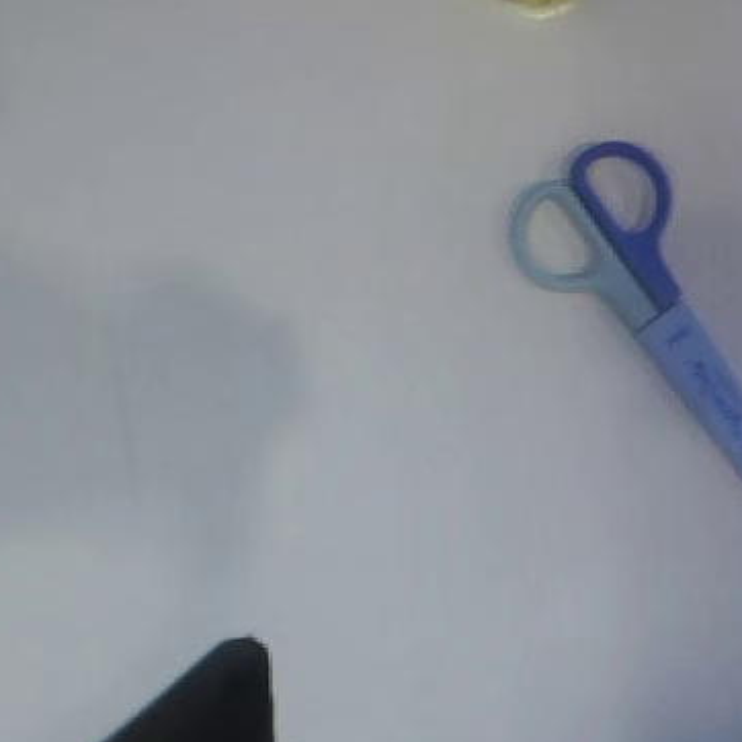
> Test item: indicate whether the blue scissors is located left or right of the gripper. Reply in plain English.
Right!
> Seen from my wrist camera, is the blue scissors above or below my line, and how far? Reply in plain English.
Offset is 1.0 cm up.
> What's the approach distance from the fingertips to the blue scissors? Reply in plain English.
Approx. 21.0 cm.
